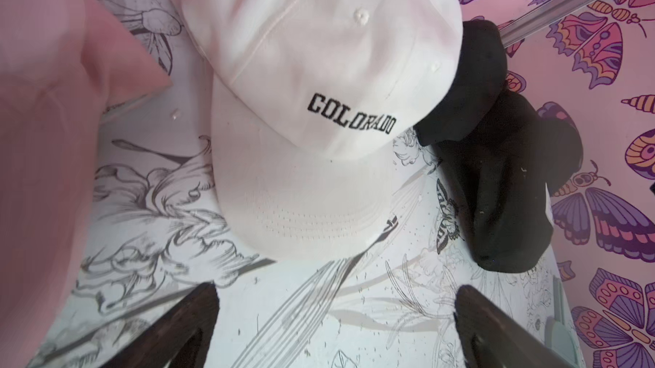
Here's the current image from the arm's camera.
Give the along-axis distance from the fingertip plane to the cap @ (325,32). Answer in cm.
Roughly 10.0 centimeters.
